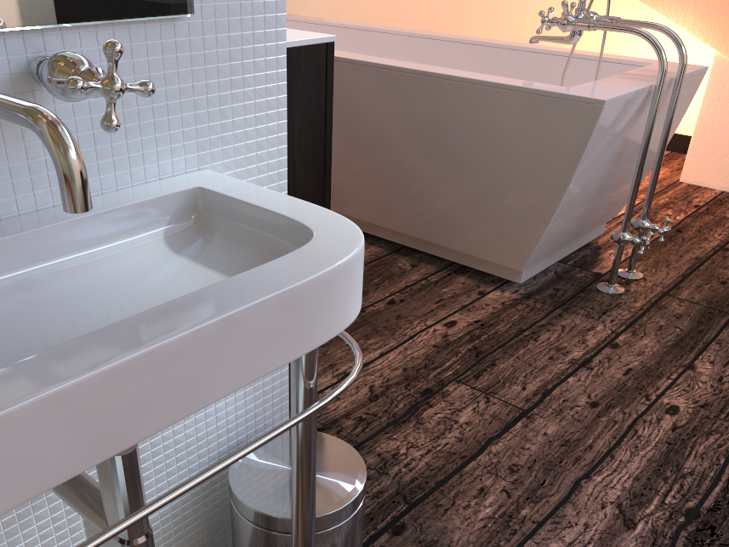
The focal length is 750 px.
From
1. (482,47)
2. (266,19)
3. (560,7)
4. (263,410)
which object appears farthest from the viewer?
(560,7)

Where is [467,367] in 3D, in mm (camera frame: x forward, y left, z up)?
(2011, -274, -249)

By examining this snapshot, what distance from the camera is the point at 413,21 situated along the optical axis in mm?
4901

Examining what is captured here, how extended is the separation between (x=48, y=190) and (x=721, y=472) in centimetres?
150

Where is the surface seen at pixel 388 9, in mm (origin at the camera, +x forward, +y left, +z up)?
(4995, -155, 1732)

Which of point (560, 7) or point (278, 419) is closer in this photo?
point (278, 419)

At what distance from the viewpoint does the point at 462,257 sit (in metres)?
2.55

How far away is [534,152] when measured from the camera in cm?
215

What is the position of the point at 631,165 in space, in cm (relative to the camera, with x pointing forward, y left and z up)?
(249, -87, 35)

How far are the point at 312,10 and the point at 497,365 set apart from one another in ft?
13.3

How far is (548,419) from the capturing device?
181 cm

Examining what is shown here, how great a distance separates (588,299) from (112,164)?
6.03 feet

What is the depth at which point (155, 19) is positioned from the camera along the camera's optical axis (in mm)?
865

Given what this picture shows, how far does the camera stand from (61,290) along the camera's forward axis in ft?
2.54

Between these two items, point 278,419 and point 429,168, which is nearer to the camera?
point 278,419

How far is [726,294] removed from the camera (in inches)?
97.6

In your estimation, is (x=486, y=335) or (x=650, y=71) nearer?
(x=486, y=335)

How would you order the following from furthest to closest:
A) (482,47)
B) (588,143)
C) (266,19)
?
(482,47), (588,143), (266,19)

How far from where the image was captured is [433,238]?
99.8 inches

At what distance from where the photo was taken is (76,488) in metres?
0.78

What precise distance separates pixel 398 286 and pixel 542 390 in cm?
67

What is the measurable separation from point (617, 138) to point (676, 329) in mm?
589

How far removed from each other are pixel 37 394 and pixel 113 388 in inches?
2.3
